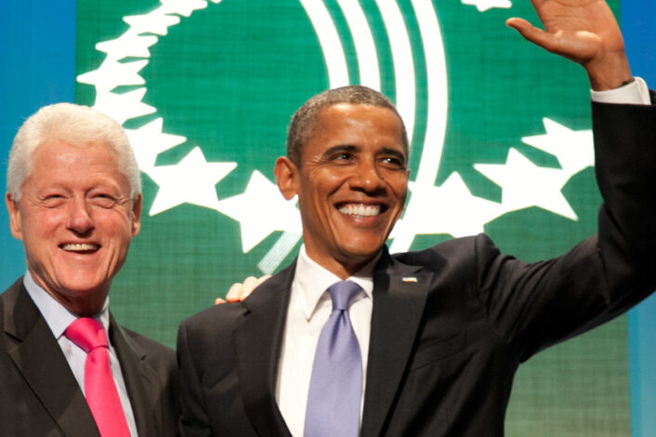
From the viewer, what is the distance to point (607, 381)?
3.37 metres

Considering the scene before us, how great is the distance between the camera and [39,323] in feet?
6.78

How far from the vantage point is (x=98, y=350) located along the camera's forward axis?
6.86 ft

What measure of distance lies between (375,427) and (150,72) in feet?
6.02

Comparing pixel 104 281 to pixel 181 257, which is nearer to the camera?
pixel 104 281

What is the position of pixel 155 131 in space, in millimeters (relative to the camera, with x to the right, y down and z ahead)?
(-477, -239, 3426)

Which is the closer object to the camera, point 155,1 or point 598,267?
point 598,267

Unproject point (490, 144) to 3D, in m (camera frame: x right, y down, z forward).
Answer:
(0.45, -0.20, 3.47)

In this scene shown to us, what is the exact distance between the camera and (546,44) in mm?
1972

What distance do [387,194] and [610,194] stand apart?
1.23 feet

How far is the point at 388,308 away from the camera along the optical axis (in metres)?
2.00

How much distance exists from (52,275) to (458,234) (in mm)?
1518

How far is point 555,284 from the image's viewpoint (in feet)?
6.61

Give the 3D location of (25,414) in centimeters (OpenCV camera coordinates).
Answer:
(-49, 31, 196)

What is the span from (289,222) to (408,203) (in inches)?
13.0

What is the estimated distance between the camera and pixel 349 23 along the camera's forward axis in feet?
11.5

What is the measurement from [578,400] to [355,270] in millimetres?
1423

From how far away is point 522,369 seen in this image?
334 cm

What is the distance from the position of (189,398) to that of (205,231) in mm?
1311

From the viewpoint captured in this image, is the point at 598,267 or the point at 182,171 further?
the point at 182,171

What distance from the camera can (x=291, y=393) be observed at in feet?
6.54
